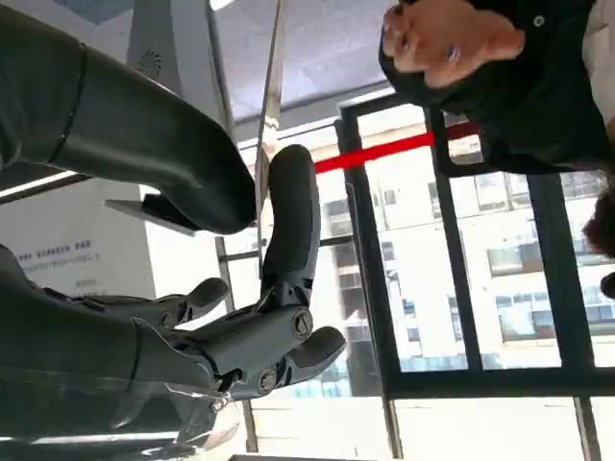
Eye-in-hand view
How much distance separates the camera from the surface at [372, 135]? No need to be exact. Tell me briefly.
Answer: Around 11ft.
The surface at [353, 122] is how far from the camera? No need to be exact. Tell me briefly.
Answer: Roughly 11ft from the viewpoint.
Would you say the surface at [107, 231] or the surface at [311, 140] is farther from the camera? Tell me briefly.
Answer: Probably the surface at [311, 140].
